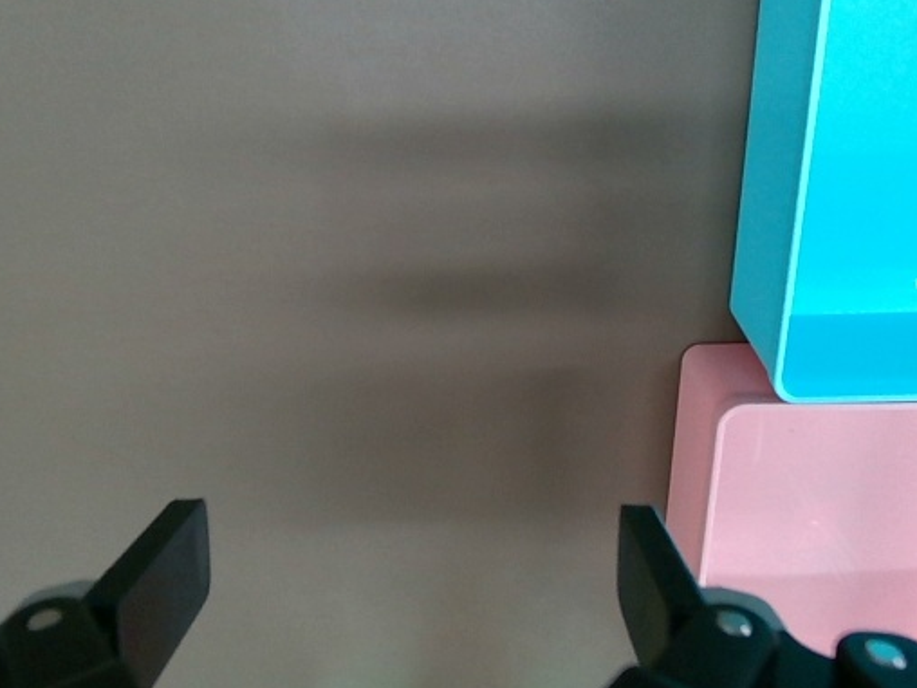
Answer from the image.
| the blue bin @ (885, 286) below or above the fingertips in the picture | above |
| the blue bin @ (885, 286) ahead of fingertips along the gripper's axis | 31.0cm |
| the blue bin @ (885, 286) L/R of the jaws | right |
